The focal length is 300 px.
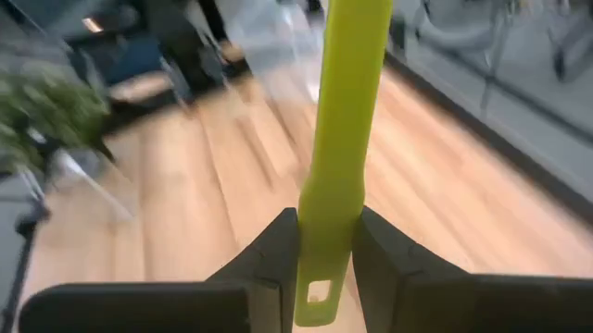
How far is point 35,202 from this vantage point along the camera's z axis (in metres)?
0.573

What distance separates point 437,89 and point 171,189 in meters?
0.490

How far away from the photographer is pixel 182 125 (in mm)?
631

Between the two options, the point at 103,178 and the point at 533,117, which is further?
the point at 533,117

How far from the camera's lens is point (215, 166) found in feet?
1.744

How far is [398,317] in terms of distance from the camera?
0.064 m

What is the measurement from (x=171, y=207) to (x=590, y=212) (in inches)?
22.12

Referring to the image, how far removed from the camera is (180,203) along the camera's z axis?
19.54 inches

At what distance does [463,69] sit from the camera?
1.802m

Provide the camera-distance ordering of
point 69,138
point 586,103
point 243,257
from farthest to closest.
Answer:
point 586,103 → point 69,138 → point 243,257

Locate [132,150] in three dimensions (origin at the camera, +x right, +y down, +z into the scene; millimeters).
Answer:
(-332, -37, 615)

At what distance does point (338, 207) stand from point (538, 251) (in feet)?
1.211

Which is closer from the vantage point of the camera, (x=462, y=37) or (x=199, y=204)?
(x=199, y=204)

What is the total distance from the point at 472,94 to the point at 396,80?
1.361m

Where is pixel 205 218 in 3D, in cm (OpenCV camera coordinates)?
(-13.8, 7.8, 46.5)

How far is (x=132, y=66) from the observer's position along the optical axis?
1.446m

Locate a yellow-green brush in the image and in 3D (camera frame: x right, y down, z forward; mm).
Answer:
[342,129], at (13, -10, 80)

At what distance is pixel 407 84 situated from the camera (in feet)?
1.833
